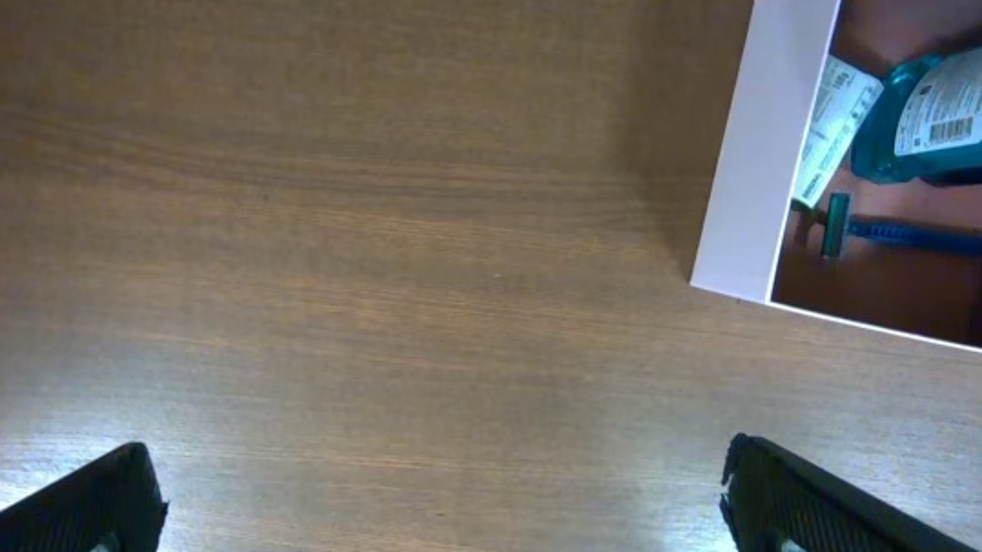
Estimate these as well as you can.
Measured left/right from the fingertips, the blue bottle at (944,133) sits 262 mm to the right.
Depth-wise, along the approach, the blue bottle at (944,133) lies in front of the fingers by 239 mm.
